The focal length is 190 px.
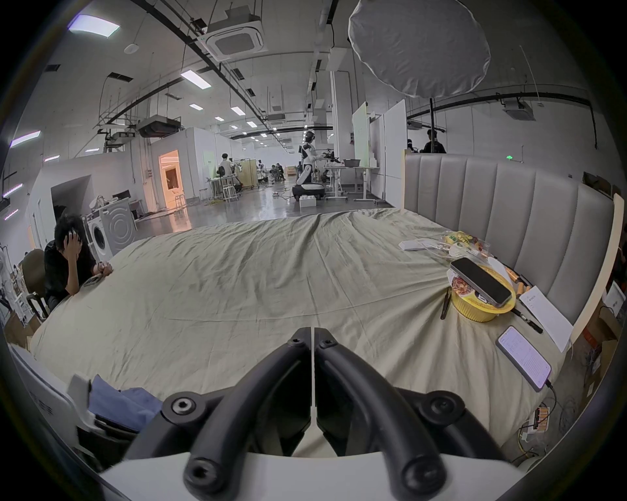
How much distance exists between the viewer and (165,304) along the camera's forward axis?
0.377 metres

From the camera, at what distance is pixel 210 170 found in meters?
6.158

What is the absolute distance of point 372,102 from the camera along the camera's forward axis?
5.348 metres

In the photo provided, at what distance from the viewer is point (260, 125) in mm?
6226

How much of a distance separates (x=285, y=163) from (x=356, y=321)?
24.014 feet

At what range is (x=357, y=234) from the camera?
72.0 centimetres

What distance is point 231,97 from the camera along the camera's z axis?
4.872 m

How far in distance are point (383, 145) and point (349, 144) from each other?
2591 mm

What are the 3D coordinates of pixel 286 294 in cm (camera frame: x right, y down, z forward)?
(-6.4, 10.2, 42.1)

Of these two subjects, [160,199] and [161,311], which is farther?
[160,199]

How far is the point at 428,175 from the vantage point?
2.559 feet

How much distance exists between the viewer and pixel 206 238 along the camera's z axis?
81.8cm

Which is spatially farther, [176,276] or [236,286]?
[176,276]

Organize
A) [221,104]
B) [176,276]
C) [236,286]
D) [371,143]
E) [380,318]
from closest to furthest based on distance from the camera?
[380,318] < [236,286] < [176,276] < [371,143] < [221,104]

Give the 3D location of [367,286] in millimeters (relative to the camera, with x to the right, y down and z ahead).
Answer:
(129, 87, 429)

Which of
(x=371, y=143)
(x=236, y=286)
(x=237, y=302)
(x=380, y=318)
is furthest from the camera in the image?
(x=371, y=143)

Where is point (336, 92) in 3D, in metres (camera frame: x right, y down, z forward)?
(0.726, -5.042, 4.466)

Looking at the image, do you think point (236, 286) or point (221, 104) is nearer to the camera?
point (236, 286)

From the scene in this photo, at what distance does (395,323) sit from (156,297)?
618mm

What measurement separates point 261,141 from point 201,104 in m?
2.967

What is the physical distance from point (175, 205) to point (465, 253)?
26.114ft

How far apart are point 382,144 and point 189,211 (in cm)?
548.5

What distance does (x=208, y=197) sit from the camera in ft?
19.612
